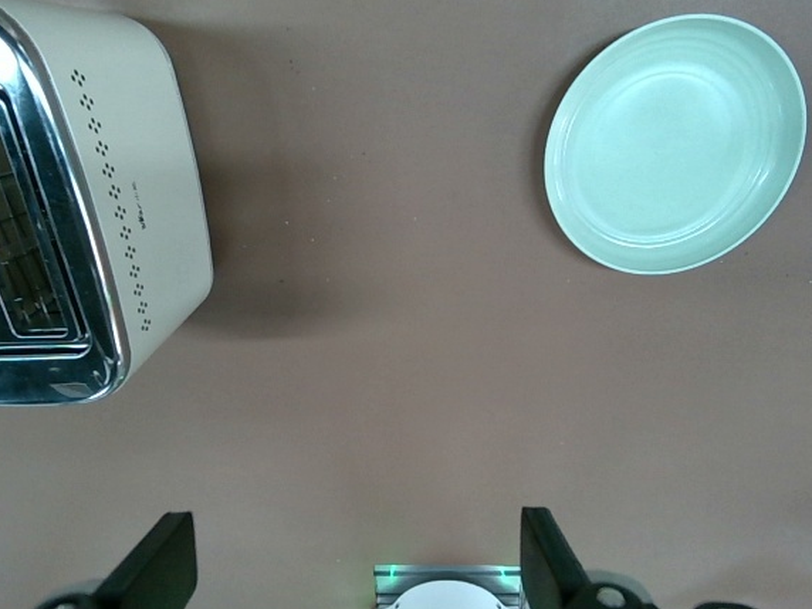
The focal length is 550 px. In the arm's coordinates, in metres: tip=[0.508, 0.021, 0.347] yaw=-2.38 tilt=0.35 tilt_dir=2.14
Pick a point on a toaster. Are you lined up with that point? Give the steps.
Toaster: pixel (74, 257)
Where the gripper would land: (412, 214)
Error right in the image ≈ -0.195 m
Error up in the image ≈ 0.022 m (measured parallel to the ground, though from here the point appears below the landing spot)
Image right, in the arm's axes = (cos(yaw), sin(yaw)) = (cos(-2.38), sin(-2.38)) = (-0.724, -0.690)
Image up, in the arm's axes = (-sin(yaw), cos(yaw)) = (0.690, -0.724)
Move = error right × image right + error up × image up = -0.195 × (-0.724, -0.690) + 0.022 × (0.690, -0.724) = (0.156, 0.119) m
Goal = tip + move = (0.508, 0.021) + (0.156, 0.119) = (0.664, 0.140) m
Length of the move = √(0.156² + 0.119²) = 0.196 m
Lined up (within 0.02 m)? 0.196 ≥ 0.02, so no
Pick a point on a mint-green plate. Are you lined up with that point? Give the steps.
Mint-green plate: pixel (677, 138)
Where the gripper would land: (412, 214)
Error right in the image ≈ 0.216 m
Error up in the image ≈ 0.065 m
Image right, in the arm's axes = (cos(yaw), sin(yaw)) = (cos(-2.38), sin(-2.38)) = (-0.724, -0.690)
Image up, in the arm's axes = (-sin(yaw), cos(yaw)) = (0.690, -0.724)
Move = error right × image right + error up × image up = 0.216 × (-0.724, -0.690) + 0.065 × (0.690, -0.724) = (-0.112, -0.196) m
Goal = tip + move = (0.508, 0.021) + (-0.112, -0.196) = (0.396, -0.175) m
Length of the move = √((-0.112)² + (-0.196)²) = 0.226 m
Lined up (within 0.02 m)? 0.226 ≥ 0.02, so no
